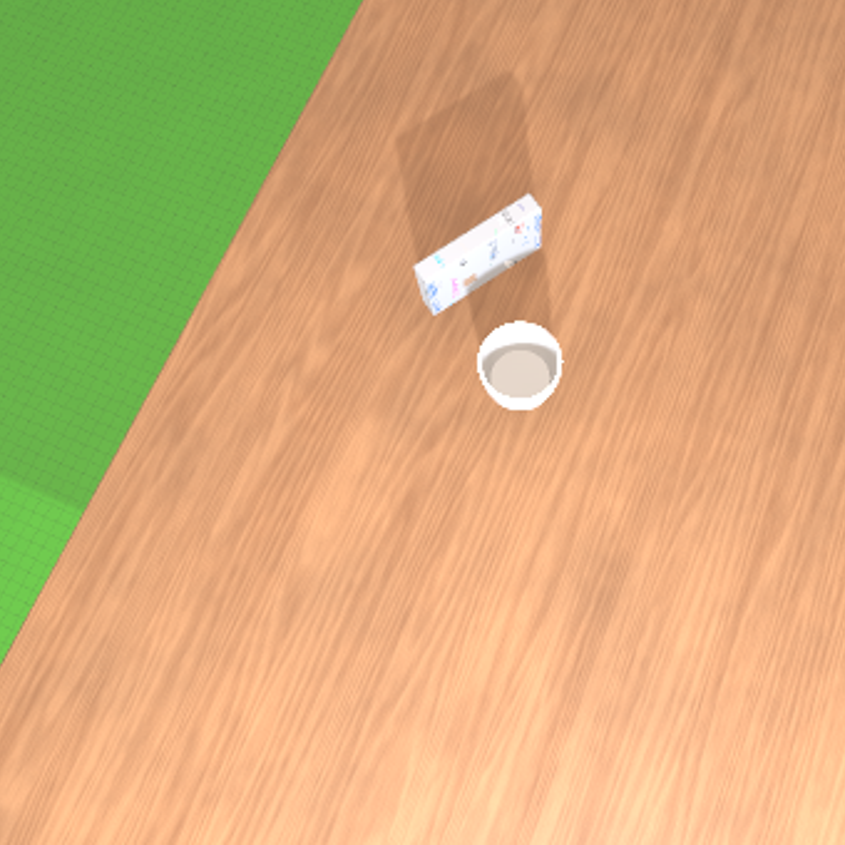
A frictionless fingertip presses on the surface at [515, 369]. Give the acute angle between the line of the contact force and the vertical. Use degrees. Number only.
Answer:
1
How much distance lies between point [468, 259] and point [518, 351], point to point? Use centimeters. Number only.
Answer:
6
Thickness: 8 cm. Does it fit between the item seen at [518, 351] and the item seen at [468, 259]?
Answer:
No.
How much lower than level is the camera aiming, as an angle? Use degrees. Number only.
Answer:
75
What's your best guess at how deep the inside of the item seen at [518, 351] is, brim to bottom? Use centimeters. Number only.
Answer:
3
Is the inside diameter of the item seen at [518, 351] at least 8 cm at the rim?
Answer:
No.
